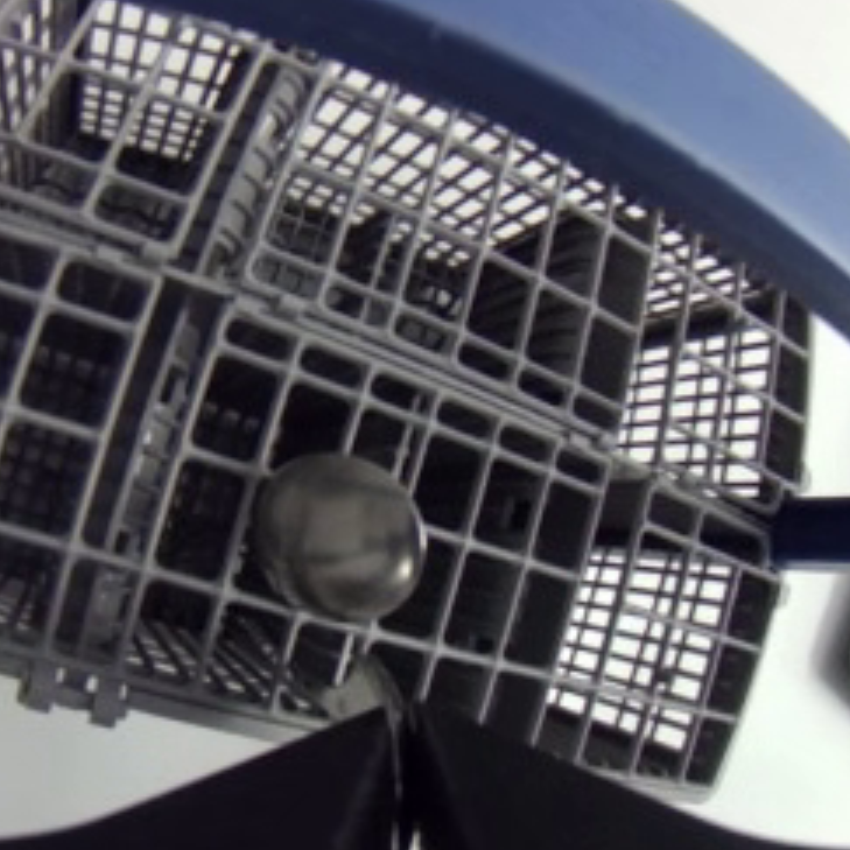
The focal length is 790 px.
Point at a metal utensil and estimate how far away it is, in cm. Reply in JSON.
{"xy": [337, 512], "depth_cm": 12.3}
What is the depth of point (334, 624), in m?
0.142
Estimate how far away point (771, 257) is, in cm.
6.0
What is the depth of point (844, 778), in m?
0.407
